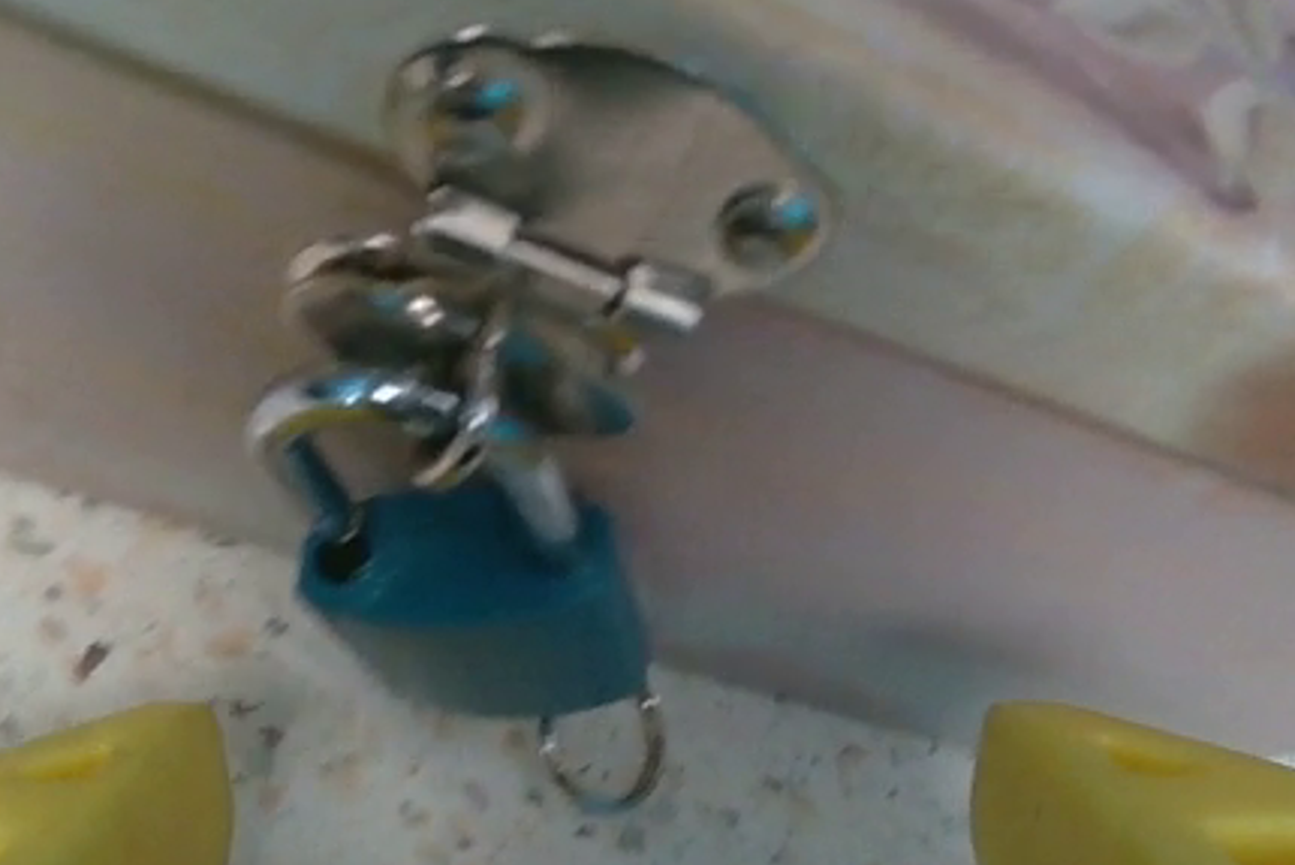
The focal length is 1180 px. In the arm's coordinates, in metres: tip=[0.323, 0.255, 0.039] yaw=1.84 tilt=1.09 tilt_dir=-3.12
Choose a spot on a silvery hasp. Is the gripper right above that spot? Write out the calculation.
Silvery hasp: at (579, 209)
Going straight down, the gripper lands at: (476, 823)
Offset right in the picture ≈ -0.023 m (measured in the arm's xy plane; from this camera angle, the point appears right of the landing spot)
Offset up in the picture ≈ 0.016 m
Picture right, in the arm's axes = (cos(yaw), sin(yaw)) = (cos(1.84), sin(1.84)) = (-0.266, 0.964)
Picture up, in the arm's axes = (-sin(yaw), cos(yaw)) = (-0.964, -0.266)
Move = offset right × picture right + offset up × picture up = -0.023 × (-0.266, 0.964) + 0.016 × (-0.964, -0.266) = (-0.009, -0.026) m
New position = tip + move = (0.323, 0.255) + (-0.009, -0.026) = (0.314, 0.229) m
Length of the move = √((-0.009)² + (-0.026)²) = 0.028 m
Lined up (within 0.02 m)? 0.028 ≥ 0.02, so no
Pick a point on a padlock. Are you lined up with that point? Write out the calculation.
Padlock: at (471, 601)
Going straight down, the gripper lands at: (476, 823)
Offset right in the picture ≈ -0.014 m
Offset up in the picture ≈ 0.009 m
Picture right, in the arm's axes = (cos(yaw), sin(yaw)) = (cos(1.84), sin(1.84)) = (-0.266, 0.964)
Picture up, in the arm's axes = (-sin(yaw), cos(yaw)) = (-0.964, -0.266)
Move = offset right × picture right + offset up × picture up = -0.014 × (-0.266, 0.964) + 0.009 × (-0.964, -0.266) = (-0.005, -0.016) m
New position = tip + move = (0.323, 0.255) + (-0.005, -0.016) = (0.318, 0.239) m
Length of the move = √((-0.005)² + (-0.016)²) = 0.017 m
Lined up (within 0.02 m)? 0.017 < 0.02, so yes
